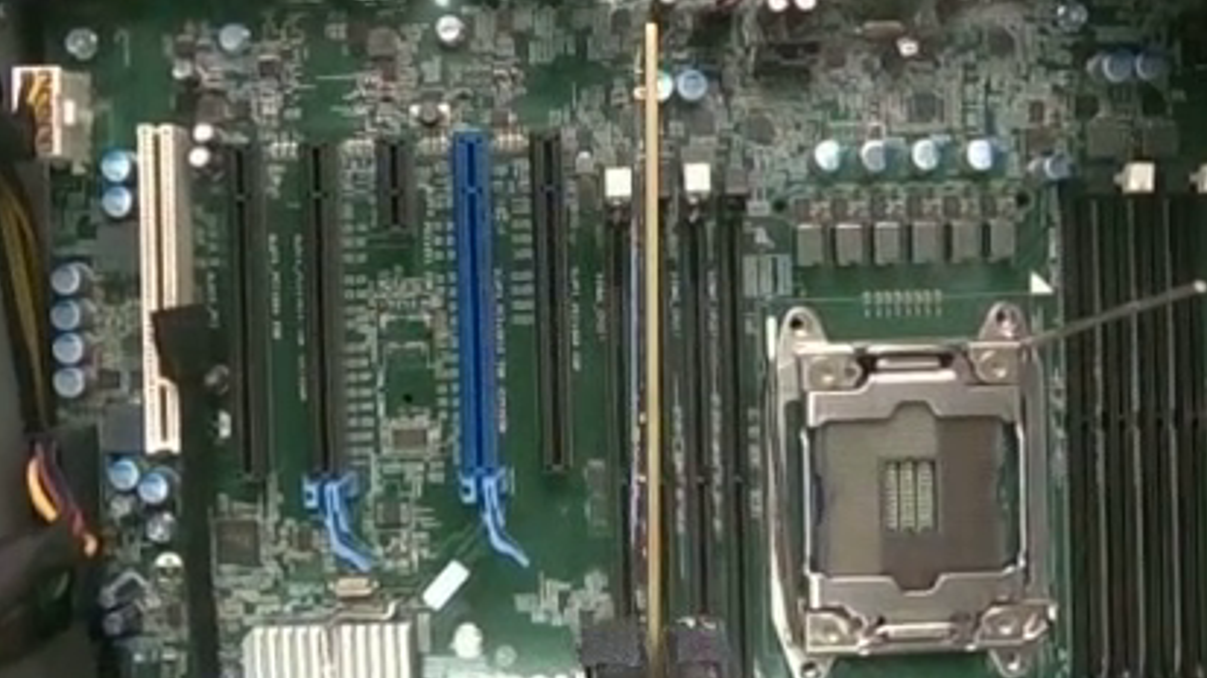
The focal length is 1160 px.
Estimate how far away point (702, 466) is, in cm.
31.6
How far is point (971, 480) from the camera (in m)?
0.316
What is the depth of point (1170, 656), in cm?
31.7
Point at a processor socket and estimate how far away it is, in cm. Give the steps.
Position in the image: (904, 501)
Endpoints: (901, 344), (914, 654)
Apparent span = sqrt((914 - 901)^2 + (654 - 344)^2) = 310 px
Real span: about 8.5 cm
Depth = focal length * real span / apparent span = 1160 * 8.5 / 310 = 31.8 cm
